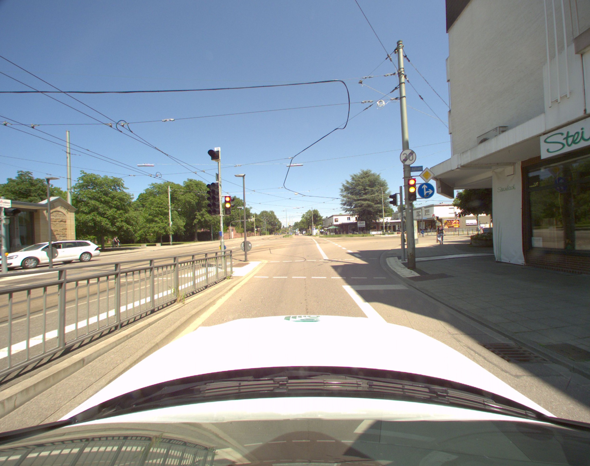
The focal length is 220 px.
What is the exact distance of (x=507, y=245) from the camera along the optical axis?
747 cm

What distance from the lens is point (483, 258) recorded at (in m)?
8.97

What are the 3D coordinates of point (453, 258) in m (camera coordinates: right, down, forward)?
(6.74, 1.14, 9.62)

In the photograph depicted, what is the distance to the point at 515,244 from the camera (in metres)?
7.18

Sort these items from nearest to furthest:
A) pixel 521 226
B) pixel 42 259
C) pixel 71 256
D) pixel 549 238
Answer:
pixel 549 238 → pixel 521 226 → pixel 42 259 → pixel 71 256

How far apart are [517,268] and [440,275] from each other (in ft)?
6.99

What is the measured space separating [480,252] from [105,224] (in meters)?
33.2

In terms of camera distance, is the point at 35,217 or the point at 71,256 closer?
the point at 71,256

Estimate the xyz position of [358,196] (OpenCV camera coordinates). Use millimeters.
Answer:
(17045, -10028, 63093)

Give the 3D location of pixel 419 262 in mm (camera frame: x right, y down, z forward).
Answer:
(5166, 1312, 9446)

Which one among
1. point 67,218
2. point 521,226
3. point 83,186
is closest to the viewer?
point 521,226

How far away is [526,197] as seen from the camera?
22.8 ft

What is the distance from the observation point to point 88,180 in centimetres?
2626

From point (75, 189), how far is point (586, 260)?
3970 cm

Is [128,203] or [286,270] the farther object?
[128,203]

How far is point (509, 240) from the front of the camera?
7.37m

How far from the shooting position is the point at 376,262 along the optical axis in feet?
34.1

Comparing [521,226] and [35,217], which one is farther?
[35,217]

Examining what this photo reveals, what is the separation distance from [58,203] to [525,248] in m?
32.2

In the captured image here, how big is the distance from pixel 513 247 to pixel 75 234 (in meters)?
32.5

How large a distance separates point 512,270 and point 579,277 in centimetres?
127

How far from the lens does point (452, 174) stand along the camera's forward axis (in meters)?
8.41

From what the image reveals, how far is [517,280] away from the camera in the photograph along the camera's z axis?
5.50 metres
